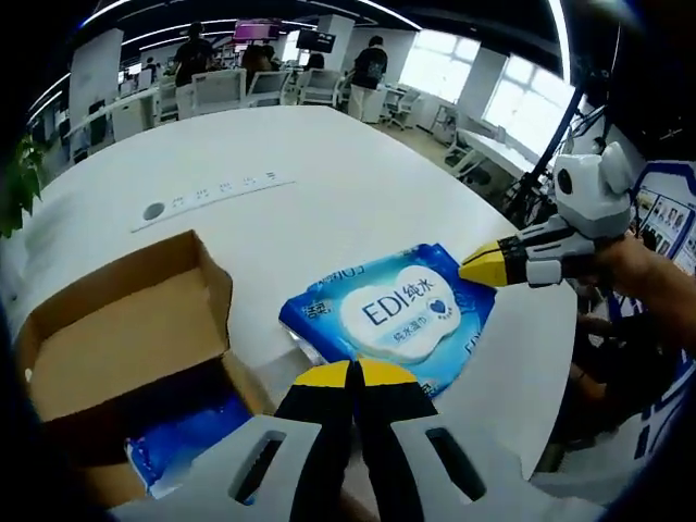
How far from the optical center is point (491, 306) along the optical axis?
0.608ft

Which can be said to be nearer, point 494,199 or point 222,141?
point 222,141

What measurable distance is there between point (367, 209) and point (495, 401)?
0.325 m

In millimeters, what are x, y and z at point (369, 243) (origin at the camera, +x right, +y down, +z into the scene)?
(18, -21, 304)

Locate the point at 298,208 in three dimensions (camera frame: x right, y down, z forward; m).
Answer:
(-0.083, -0.072, 0.319)

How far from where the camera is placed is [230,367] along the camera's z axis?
0.292 feet

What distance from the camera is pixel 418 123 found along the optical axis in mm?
4193

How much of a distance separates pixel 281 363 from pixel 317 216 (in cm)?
20.4

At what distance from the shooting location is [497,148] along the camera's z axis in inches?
65.98

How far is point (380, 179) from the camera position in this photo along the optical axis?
1.439ft

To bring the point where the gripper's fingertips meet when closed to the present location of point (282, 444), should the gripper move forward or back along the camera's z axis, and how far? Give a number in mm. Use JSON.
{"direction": "back", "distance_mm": 79}

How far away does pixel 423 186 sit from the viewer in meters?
0.474

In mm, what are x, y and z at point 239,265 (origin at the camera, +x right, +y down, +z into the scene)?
(-127, 8, 230)

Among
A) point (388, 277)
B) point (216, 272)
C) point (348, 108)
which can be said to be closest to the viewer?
point (216, 272)

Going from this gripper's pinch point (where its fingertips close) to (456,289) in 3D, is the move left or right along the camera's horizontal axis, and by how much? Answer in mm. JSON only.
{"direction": "right", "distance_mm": 92}

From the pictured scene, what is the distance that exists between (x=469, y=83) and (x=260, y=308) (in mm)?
5214

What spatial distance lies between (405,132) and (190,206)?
4439 mm

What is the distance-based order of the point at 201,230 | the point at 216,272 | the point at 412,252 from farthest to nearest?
the point at 201,230
the point at 412,252
the point at 216,272

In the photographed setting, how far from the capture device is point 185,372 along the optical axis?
0.083m

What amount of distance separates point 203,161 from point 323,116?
506mm

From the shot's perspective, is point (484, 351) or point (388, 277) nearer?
point (388, 277)

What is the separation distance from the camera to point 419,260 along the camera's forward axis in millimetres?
208

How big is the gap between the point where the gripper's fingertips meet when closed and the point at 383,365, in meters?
0.028

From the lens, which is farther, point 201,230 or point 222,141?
point 222,141

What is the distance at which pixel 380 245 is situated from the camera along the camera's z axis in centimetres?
30.7

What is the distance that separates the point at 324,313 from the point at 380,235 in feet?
0.648

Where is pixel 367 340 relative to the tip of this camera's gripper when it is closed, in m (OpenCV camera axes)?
(0.009, 0.001, 0.013)
